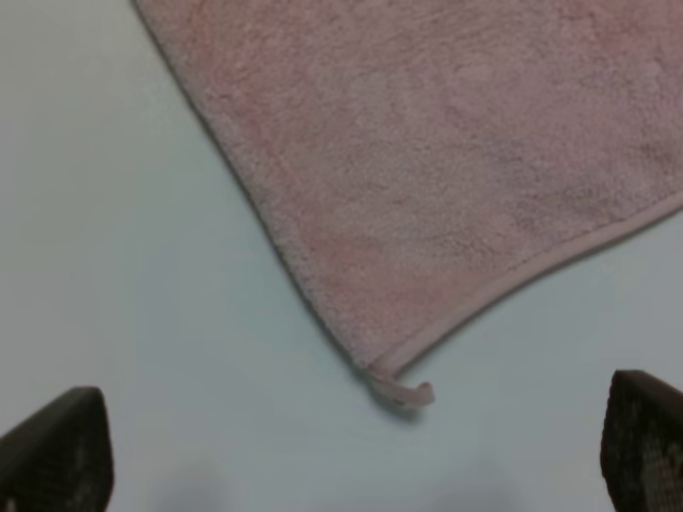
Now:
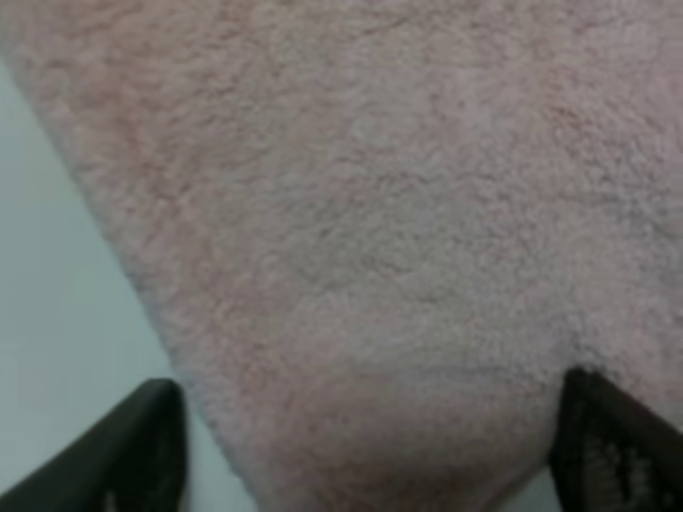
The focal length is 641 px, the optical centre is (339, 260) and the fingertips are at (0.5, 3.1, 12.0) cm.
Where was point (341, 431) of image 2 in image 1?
[360, 273]
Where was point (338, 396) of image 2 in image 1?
[357, 255]
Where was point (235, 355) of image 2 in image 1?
[307, 232]
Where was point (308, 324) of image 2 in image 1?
[341, 219]
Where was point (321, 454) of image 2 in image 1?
[348, 283]
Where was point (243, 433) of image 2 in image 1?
[312, 270]
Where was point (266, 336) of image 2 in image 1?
[321, 224]
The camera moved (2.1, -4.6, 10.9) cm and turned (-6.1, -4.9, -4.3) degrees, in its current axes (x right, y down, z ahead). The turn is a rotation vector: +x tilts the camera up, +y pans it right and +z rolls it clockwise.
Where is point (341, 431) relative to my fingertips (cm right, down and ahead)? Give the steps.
In image 1: (360, 273)
Lens distortion: small
Corrected for the turn = (360, 273) rotated by (6.1, 4.9, 4.3) degrees = (417, 208)
Parallax in y = 208 - 431 = -223 px
Pixels from centre = 208 - 260 = -52 px
Depth = (focal length * move down - pixels from centre * move ahead) / parallax = (641 * (-4.6) - (-52) * 10.9) / (-223) = (-2948.6 - (-566.8)) / (-223) = -2381.8 / (-223) = 10.7 cm
Right of the camera = (x - centre x) * depth / focal length = (341 - 339) * 10.7 / 641 = 0.0 cm
Down from the camera = (y - centre y) * depth / focal length = (431 - 260) * 10.7 / 641 = 2.9 cm
Offset = (right, down, depth) - fingertips = (0.0, 2.9, 10.7) - (0.5, 3.1, 12.0) = (-0.5, -0.2, -1.3) cm
Between the fingers? yes
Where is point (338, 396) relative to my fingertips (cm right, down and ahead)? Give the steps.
In image 1: (357, 255)
Lens distortion: small
Corrected for the turn = (357, 255) rotated by (6.1, 4.9, 4.3) degrees = (415, 190)
Parallax in y = 190 - 396 = -206 px
Pixels from centre = 190 - 260 = -70 px
Depth = (focal length * move down - pixels from centre * move ahead) / parallax = (641 * (-4.6) - (-70) * 10.9) / (-206) = (-2948.6 - (-763)) / (-206) = -2185.6 / (-206) = 10.6 cm
Right of the camera = (x - centre x) * depth / focal length = (338 - 339) * 10.6 / 641 = 0.0 cm
Down from the camera = (y - centre y) * depth / focal length = (396 - 260) * 10.6 / 641 = 2.2 cm
Offset = (right, down, depth) - fingertips = (0.0, 2.2, 10.6) - (0.5, 3.1, 12.0) = (-0.5, -0.9, -1.4) cm
Between the fingers? maybe
